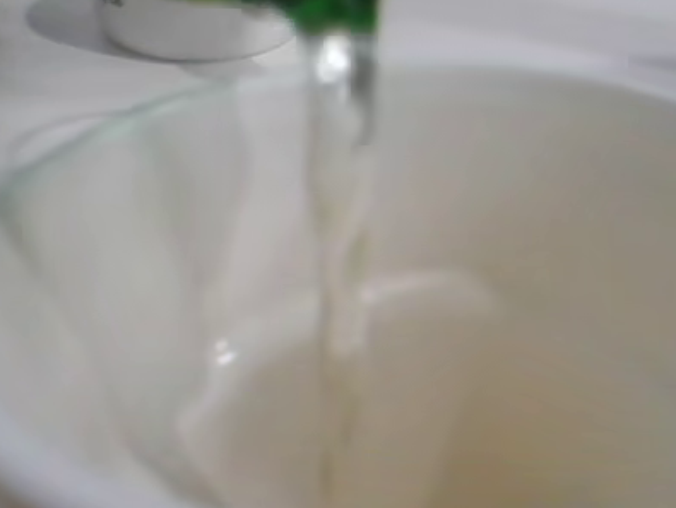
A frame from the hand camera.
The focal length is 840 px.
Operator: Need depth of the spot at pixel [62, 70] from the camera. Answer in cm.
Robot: 32.9 cm
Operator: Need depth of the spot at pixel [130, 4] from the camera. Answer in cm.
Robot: 34.3 cm
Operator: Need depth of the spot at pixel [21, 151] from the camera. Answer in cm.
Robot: 28.1 cm
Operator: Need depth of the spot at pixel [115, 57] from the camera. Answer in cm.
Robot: 34.0 cm
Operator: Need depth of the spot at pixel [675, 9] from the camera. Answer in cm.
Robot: 39.3 cm
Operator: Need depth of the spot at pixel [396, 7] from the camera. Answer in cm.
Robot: 39.5 cm
